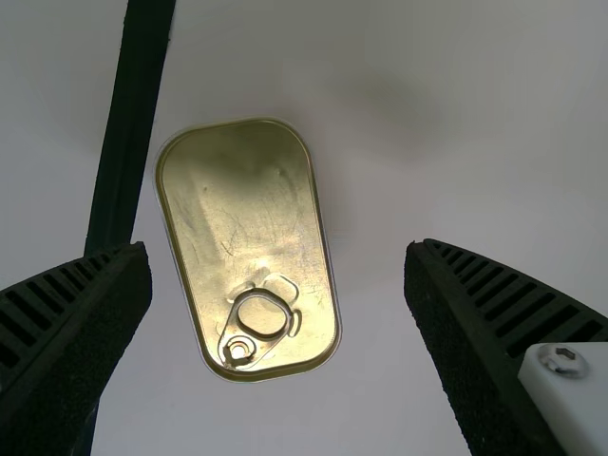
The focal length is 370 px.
**At what distance from the camera does pixel (61, 17) appear?
(A) 32.9 cm (B) 15.4 cm (C) 7.2 cm**
B

**Find the depth of pixel (529, 256).
(A) 9.5 cm (B) 20.4 cm**
B

**Depth estimate for pixel (417, 306), please.
(A) 10.6 cm (B) 21.5 cm**
A

**From where the camera stands, is pixel (394, 294) or pixel (44, 180) closer?
(A) pixel (394, 294) (B) pixel (44, 180)**
B

**Guess how far pixel (28, 370) is from the lens.
(A) 13.1 cm (B) 3.1 cm (C) 6.4 cm (D) 27.0 cm**
C

**How far away from the viewer does pixel (459, 160) sit?
(A) 18.7 cm (B) 39.0 cm (C) 8.9 cm**
A

**Measure pixel (394, 294) to pixel (529, 256), straight line.
(A) 24.5 cm (B) 13.9 cm (C) 7.8 cm**
C

